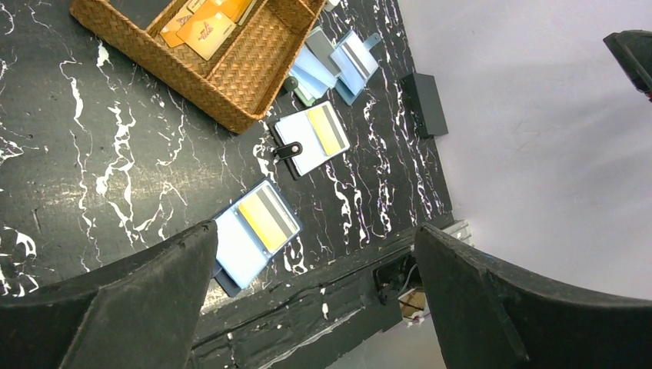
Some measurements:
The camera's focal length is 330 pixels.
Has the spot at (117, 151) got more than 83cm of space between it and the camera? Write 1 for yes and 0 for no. 0
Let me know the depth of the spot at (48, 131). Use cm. Approx. 35.8cm
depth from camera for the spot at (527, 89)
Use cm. Approx. 72.8cm
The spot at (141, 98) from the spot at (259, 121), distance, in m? Approx. 0.171m
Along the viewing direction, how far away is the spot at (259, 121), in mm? Approx. 533mm
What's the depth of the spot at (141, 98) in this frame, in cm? Approx. 42.6cm
